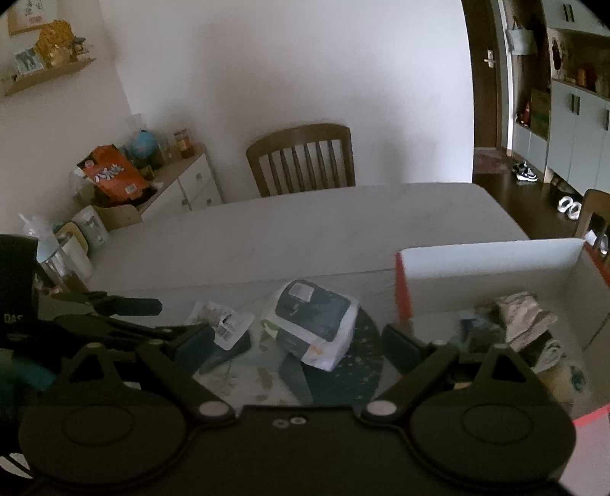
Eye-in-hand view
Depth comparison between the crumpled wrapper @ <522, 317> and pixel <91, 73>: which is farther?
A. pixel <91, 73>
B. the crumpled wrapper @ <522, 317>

A

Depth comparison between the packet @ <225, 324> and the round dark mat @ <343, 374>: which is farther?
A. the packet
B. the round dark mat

A

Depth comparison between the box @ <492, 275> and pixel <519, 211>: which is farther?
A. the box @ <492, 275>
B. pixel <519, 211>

B

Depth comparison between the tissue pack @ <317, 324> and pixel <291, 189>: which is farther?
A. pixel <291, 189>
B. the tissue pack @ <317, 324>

A

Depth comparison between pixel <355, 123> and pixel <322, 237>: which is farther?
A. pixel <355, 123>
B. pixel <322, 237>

A

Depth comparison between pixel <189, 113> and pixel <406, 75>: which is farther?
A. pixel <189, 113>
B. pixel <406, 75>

A

